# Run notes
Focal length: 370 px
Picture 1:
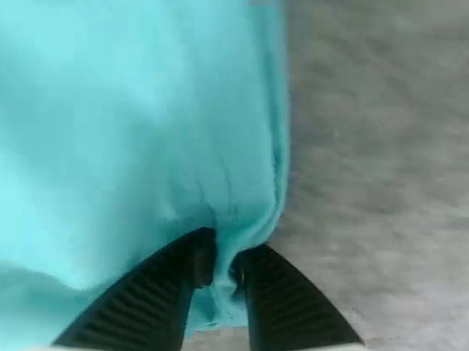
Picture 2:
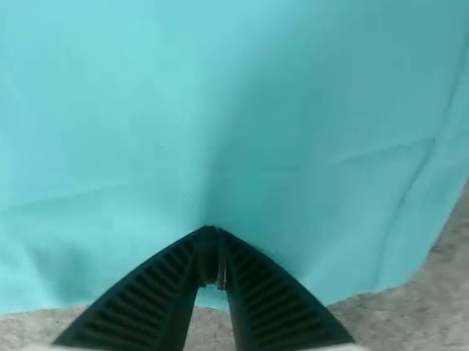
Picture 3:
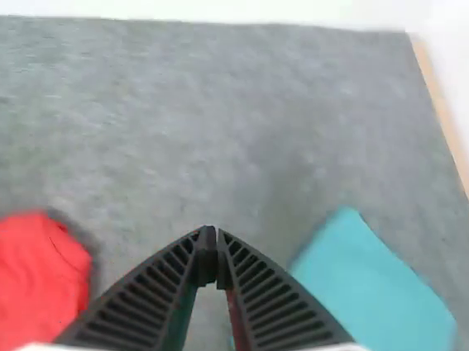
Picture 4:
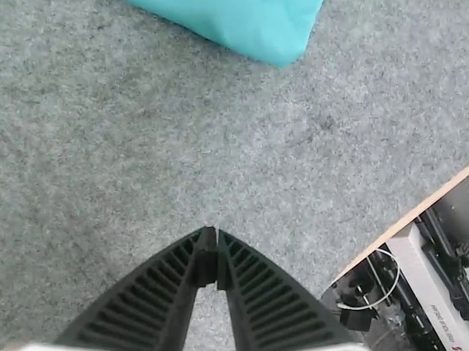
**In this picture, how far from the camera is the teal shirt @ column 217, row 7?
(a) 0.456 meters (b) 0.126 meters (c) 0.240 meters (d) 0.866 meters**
c

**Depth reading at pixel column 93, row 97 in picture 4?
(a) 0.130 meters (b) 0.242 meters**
b

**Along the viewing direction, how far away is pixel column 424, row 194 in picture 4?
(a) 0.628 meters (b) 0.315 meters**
b

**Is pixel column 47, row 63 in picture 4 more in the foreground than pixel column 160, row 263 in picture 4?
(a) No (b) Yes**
a

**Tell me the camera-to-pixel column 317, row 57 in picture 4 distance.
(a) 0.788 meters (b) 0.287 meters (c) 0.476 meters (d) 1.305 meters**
b

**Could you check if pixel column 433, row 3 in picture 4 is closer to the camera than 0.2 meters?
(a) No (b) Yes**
a

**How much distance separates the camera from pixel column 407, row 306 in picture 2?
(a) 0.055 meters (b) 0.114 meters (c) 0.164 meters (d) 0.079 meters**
c

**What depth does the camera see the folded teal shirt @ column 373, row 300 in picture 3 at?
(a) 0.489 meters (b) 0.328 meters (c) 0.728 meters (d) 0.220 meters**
b

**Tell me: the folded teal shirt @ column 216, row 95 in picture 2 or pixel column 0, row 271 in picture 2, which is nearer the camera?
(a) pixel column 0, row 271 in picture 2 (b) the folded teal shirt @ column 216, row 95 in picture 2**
b

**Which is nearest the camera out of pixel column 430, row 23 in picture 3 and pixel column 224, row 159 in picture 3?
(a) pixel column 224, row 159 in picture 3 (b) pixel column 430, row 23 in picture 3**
a

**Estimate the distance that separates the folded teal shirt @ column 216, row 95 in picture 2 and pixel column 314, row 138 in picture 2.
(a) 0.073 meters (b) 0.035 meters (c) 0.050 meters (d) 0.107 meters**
b

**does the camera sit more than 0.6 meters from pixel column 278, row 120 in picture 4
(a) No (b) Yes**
a

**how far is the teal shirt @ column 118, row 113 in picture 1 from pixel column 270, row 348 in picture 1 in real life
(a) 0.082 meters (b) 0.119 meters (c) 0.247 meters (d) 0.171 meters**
a

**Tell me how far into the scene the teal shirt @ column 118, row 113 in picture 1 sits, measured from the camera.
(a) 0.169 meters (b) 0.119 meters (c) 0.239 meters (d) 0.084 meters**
b

